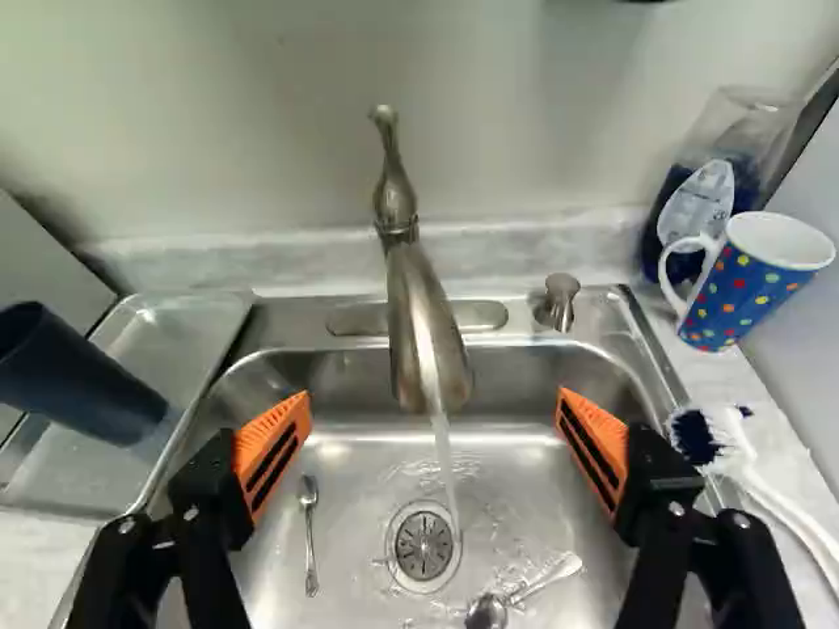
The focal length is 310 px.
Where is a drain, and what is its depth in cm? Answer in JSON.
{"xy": [421, 544], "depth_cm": 46.4}
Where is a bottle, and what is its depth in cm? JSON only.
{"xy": [724, 167], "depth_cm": 30.5}
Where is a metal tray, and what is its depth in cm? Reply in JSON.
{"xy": [171, 340], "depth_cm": 47.5}
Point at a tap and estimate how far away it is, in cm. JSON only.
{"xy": [429, 363], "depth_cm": 17.8}
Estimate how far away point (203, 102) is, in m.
0.348
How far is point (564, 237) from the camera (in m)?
0.440
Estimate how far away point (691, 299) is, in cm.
36.2
